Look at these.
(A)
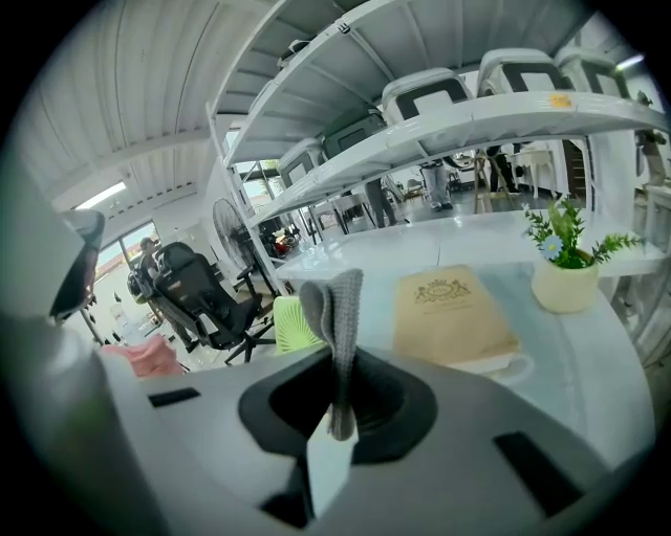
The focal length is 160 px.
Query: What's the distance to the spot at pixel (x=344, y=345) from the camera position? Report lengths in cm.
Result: 8.6 cm
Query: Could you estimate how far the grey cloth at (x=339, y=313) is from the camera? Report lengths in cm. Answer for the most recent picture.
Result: 9.2 cm
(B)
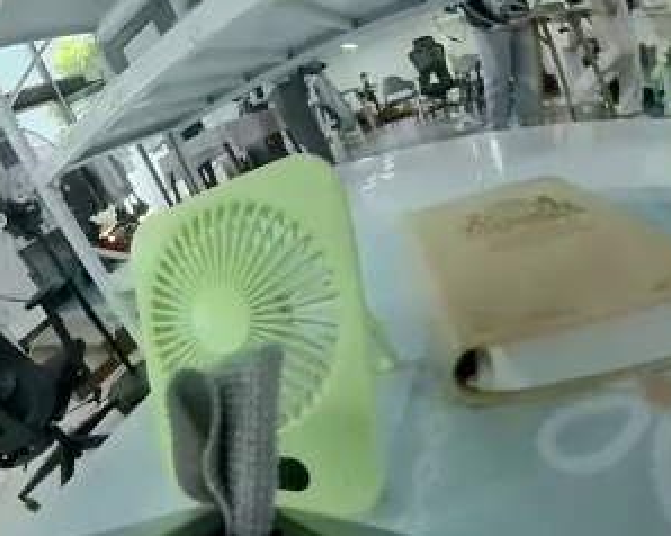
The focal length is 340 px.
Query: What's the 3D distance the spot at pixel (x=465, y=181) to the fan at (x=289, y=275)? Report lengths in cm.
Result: 51.9 cm
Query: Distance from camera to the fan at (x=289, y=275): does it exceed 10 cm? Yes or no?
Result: yes
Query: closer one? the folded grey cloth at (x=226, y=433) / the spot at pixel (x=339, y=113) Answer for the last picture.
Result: the folded grey cloth at (x=226, y=433)
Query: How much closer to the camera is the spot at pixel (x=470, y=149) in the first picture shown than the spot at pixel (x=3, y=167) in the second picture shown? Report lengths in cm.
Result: 200.7 cm
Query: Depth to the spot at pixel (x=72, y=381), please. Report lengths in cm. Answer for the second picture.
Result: 91.3 cm
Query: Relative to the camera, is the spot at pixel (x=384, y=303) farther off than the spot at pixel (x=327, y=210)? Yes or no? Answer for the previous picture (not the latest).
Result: no
